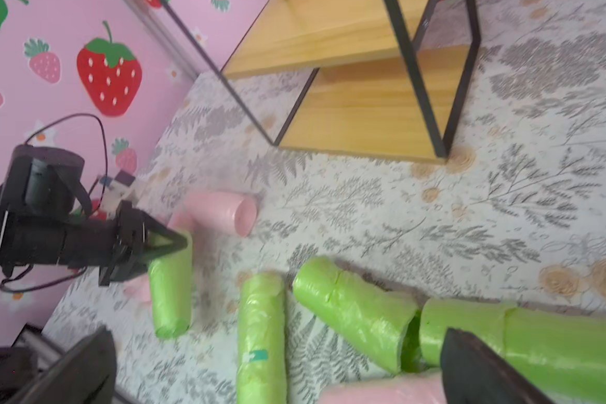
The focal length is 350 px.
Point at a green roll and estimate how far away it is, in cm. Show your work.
Location: (170, 290)
Edge pixels: (149, 286), (193, 285)
Apparent size = sqrt((193 - 149)^2 + (286 - 285)^2) = 44 px
Real size: about 5.6 cm
Depth = focal length * real size / apparent size = 350 * 5.6 / 44 = 44.5 cm
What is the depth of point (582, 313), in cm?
28.8
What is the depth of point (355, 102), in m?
0.581
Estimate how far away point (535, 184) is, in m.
0.368
